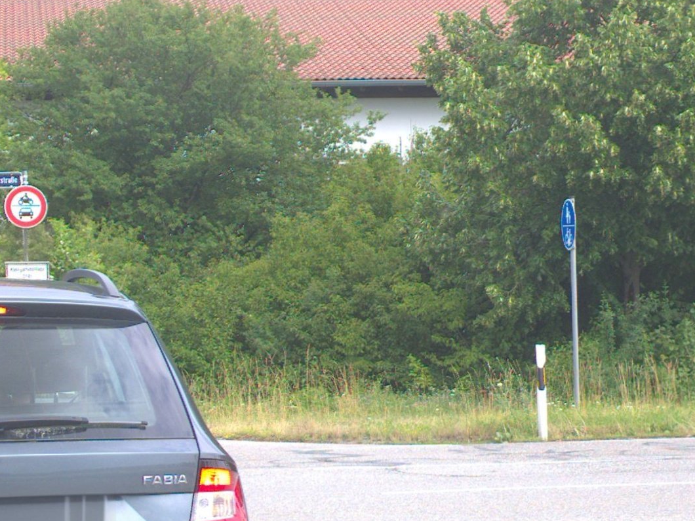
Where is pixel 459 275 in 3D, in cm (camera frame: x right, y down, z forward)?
(175, 24, 3508)

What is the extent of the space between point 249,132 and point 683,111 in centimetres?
896

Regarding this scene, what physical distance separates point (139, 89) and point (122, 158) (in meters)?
1.36

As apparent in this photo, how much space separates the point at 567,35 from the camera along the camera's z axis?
111 feet

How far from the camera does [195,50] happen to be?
37.7 meters

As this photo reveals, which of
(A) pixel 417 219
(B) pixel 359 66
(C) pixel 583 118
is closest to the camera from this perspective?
(C) pixel 583 118

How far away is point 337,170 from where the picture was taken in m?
40.5

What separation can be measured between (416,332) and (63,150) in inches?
297

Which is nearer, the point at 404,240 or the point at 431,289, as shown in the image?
the point at 431,289

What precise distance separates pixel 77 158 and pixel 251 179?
10.1 feet

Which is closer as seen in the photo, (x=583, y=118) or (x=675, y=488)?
(x=675, y=488)

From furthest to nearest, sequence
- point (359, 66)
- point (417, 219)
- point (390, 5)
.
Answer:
point (390, 5) → point (359, 66) → point (417, 219)

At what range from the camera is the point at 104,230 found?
35.0m

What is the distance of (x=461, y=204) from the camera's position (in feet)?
116

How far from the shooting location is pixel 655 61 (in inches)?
1222

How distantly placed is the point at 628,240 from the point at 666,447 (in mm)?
10628

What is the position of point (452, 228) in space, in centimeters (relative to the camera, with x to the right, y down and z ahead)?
(154, -47, 3296)

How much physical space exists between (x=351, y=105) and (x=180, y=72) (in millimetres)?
3149

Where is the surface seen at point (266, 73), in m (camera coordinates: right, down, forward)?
(-1.36, -3.13, 37.83)

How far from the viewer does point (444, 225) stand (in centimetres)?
3289

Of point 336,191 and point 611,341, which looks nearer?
point 611,341

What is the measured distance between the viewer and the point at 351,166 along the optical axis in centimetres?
4118

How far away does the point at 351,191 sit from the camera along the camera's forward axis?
1595 inches
